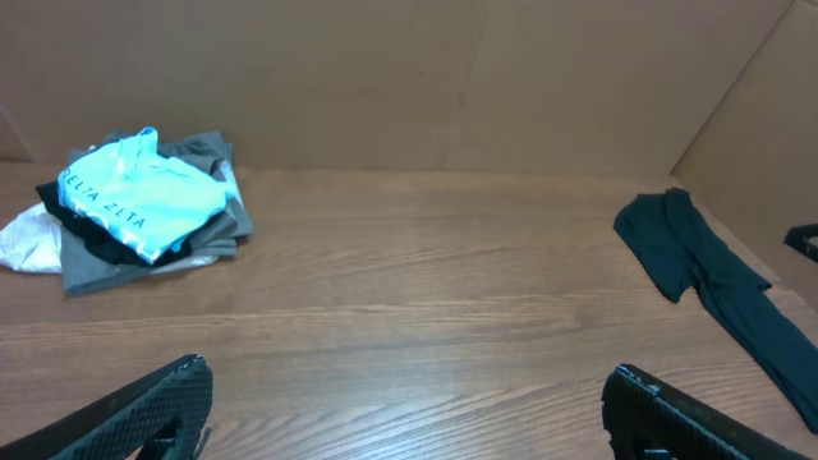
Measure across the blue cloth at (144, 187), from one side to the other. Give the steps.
Physical size ≈ 14.4 cm
Opposite edges: (110, 232), (167, 158)
Apparent size = √((167 − 110)² + (232 − 158)²) = 93 px
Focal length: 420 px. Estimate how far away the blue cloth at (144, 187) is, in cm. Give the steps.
Depth = focal length × physical size ÷ apparent size = 420 × 14.4 ÷ 93 = 65.0 cm
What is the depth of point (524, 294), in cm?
74.4
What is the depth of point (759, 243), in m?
0.943
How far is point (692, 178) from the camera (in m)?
1.101
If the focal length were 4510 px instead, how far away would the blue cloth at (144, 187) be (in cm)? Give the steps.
Depth = focal length × physical size ÷ apparent size = 4510 × 14.4 ÷ 93 = 698.3 cm
